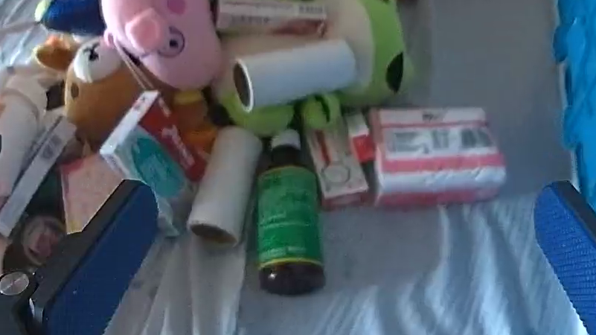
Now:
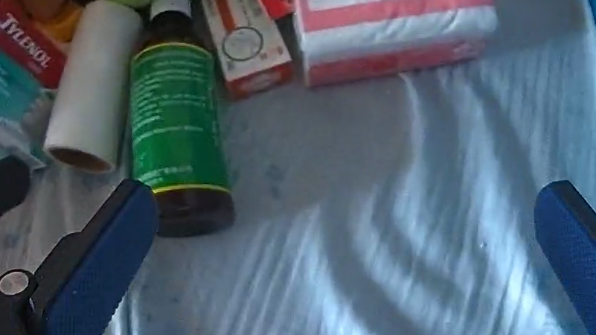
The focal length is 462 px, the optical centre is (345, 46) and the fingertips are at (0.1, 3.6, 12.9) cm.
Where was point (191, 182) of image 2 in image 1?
[300, 259]
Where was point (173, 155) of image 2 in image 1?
[292, 240]
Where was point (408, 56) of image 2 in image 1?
[446, 194]
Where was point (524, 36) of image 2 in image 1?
[524, 186]
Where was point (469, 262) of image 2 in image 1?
[471, 330]
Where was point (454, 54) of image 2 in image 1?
[476, 196]
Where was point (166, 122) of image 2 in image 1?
[289, 218]
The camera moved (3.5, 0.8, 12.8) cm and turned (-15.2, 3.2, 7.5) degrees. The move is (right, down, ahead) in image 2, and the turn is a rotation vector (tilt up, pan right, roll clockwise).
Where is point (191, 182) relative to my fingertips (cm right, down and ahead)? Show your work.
Same point in image 1: (300, 259)
Lens distortion: too large to triangulate
Depth ≈ 19.8 cm
Right of the camera ≈ -7.1 cm
Down from the camera ≈ 6.3 cm
From the fingertips = (right, down, depth) - fingertips = (-7.1, 6.3, 19.8) - (0.1, 3.6, 12.9) = (-7.2, 2.7, 6.9) cm
Would closing now pinch that exact spot? no
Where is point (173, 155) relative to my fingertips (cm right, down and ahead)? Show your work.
Same point in image 1: (292, 240)
Lens distortion: too large to triangulate
Depth ≈ 20.4 cm
Right of the camera ≈ -8.2 cm
Down from the camera ≈ 5.2 cm
From the fingertips = (right, down, depth) - fingertips = (-8.2, 5.2, 20.4) - (0.1, 3.6, 12.9) = (-8.3, 1.6, 7.5) cm
Would closing now pinch that exact spot? no
